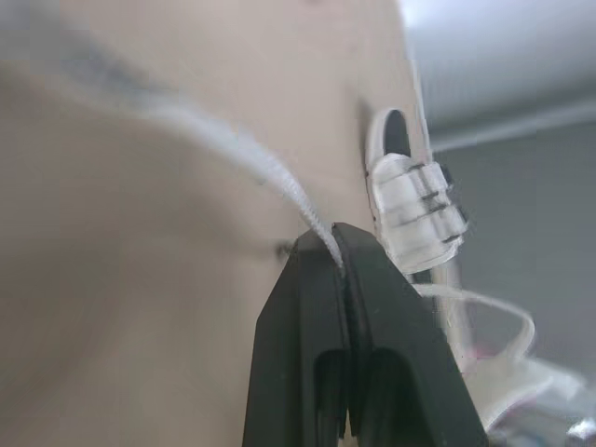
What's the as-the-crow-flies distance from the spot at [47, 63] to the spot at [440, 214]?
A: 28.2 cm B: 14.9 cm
A
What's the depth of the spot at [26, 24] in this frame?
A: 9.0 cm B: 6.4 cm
A
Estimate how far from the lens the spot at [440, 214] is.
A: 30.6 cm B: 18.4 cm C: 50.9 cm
A
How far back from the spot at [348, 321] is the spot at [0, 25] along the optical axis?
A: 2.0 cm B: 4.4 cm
A
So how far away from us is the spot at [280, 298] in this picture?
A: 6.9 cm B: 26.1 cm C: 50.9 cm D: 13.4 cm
A
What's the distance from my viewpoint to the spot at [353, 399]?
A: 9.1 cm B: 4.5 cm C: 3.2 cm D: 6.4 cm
D
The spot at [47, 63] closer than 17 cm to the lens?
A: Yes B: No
A
